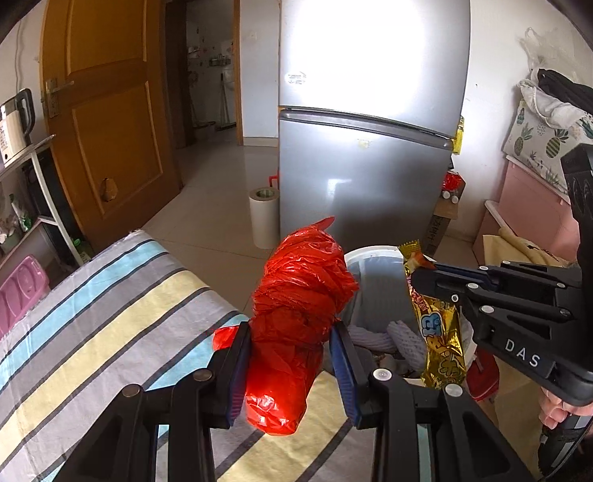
Straight-line distance, the bin at x=356, y=256 to the table at x=96, y=316: 38.2 centimetres.
The camera depth at the surface at x=222, y=119 is 317.8 centimetres.
Taking depth into account, the paper roll at x=263, y=216 and the wrapper at x=435, y=320 are 89.3 centimetres apart.
Seen from the camera, the paper roll at x=263, y=216 lies at a depth of 98.9 centimetres.
The real-world distance between the silver fridge at x=368, y=144 and the surface at x=314, y=337 is approximately 59.3 centimetres.
The surface at x=338, y=345 has a depth from the camera of 9.8 centimetres.
Comparing the table at x=96, y=316 and the bin at x=356, y=256, the more distant object is the bin.
